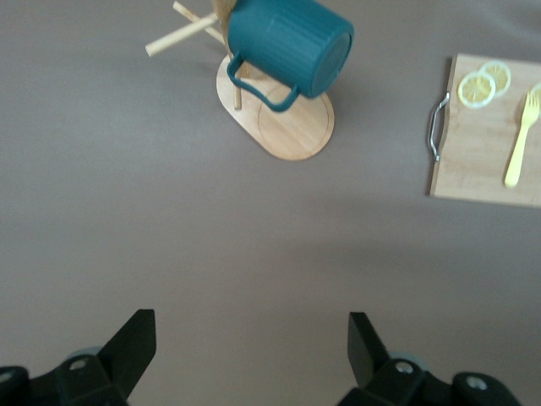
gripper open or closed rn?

Open, jaws wide apart

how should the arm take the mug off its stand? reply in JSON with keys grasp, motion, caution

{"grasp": "close the jaws firmly but gently on the mug body or handle", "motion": "slide it along the peg until it is clear, then lift away", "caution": "don't pull sideways against the peg, the stand could tip"}

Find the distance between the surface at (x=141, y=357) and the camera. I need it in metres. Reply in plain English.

Relative to the camera, the surface at (x=141, y=357) sits at a depth of 0.14 m.

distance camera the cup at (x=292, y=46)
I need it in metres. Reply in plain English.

From where the picture was taken, the cup at (x=292, y=46) is about 0.29 m away.

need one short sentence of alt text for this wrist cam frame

A robot gripper over a gray surface with a blue mug on a wooden stand and a board holding lemon slices and a yellow fork.

